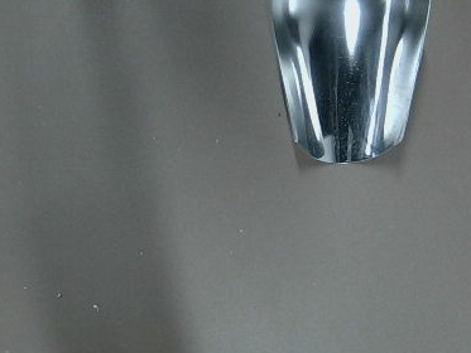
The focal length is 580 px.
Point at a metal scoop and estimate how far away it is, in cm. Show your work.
Location: (350, 5)
Opposite edges: (275, 34), (424, 34)
Span in pixels = 424 - 275 = 149 px
Real span: about 9.2 cm
Depth = focal length * real span / span in pixels = 580 * 9.2 / 149 = 35.8 cm
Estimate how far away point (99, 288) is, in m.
0.40
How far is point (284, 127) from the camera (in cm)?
39.7
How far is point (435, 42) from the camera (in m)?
0.39
